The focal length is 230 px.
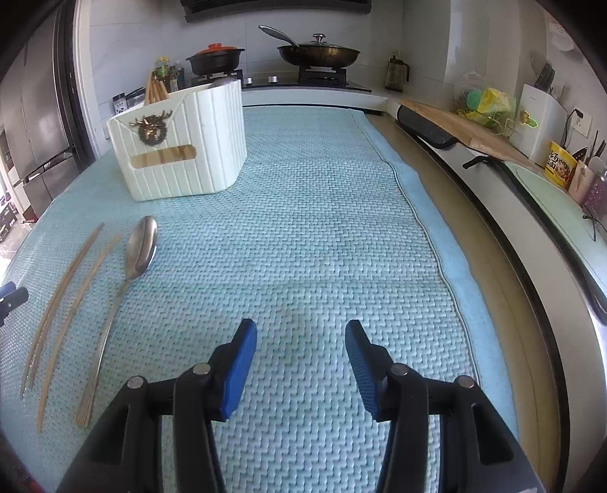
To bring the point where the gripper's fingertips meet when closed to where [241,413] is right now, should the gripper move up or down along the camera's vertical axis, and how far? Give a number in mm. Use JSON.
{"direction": "down", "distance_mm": 50}

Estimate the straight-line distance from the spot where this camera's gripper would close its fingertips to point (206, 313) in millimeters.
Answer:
72

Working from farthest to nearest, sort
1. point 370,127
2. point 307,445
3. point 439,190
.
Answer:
point 370,127, point 439,190, point 307,445

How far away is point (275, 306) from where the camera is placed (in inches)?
6.26

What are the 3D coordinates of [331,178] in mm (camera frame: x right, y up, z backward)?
(39, 104, -274)

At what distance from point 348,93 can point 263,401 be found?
2.351 feet

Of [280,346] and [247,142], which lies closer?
[280,346]

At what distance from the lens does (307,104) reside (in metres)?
0.564

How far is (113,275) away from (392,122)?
683mm

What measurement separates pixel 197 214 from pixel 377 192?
206mm

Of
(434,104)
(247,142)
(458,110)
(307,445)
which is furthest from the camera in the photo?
(434,104)

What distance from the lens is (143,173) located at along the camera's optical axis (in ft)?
0.722

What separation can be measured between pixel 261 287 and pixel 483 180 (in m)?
0.299

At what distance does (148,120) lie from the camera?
0.562 feet

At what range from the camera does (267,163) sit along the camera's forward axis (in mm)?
294

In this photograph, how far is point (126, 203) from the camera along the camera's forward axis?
9.99 inches

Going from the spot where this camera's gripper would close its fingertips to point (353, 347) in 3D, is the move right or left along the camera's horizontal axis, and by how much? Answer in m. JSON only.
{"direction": "right", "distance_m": 0.023}

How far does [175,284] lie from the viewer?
17.0 cm

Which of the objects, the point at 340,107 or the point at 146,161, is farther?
the point at 340,107

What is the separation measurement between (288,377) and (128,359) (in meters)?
0.117

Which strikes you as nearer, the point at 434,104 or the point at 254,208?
the point at 254,208

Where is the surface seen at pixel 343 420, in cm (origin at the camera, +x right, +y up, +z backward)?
(2.4, -8.9, -10.8)

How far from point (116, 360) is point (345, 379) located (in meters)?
0.163

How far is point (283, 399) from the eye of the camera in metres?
0.117

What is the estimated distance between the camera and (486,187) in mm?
215

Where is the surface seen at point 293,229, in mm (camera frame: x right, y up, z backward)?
(-5, 30, -213)

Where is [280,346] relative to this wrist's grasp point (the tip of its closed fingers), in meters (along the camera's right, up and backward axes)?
(-0.013, -0.016, -0.011)
